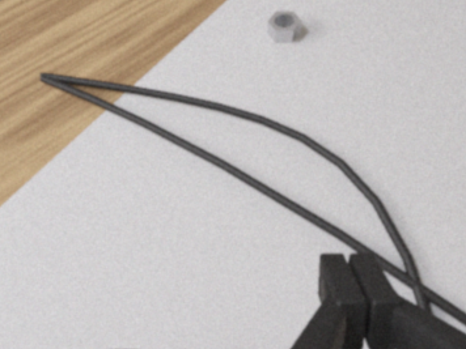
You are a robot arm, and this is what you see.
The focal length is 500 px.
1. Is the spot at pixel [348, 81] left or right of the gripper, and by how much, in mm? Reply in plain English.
I need to move sideways to line up with the spot at pixel [348, 81], and the move is 27 millimetres right.
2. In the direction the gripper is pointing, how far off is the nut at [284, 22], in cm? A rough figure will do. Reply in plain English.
The gripper's remaining advance to be level with the nut at [284, 22] is 18 centimetres.
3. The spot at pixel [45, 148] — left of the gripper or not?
Yes
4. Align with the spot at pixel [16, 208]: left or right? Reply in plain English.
To grasp the spot at pixel [16, 208], the jaws have to slide left.
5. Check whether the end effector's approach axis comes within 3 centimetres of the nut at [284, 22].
No
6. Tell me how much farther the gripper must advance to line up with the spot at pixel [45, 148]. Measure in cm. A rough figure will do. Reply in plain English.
The remaining forward travel before the fingers are even with the spot at pixel [45, 148] is 12 centimetres.
